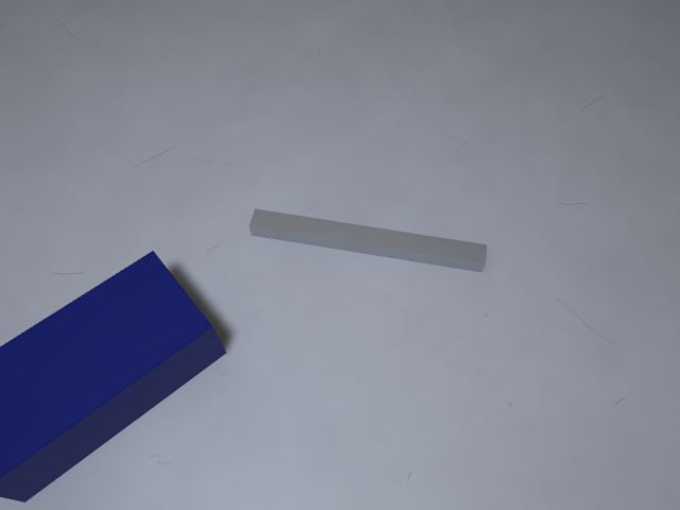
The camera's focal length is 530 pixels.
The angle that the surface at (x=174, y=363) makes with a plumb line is 0°.
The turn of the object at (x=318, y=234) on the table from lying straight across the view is 11°.
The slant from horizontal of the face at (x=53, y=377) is 0°.
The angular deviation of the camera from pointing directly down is 31°.
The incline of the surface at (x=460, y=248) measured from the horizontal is 0°.
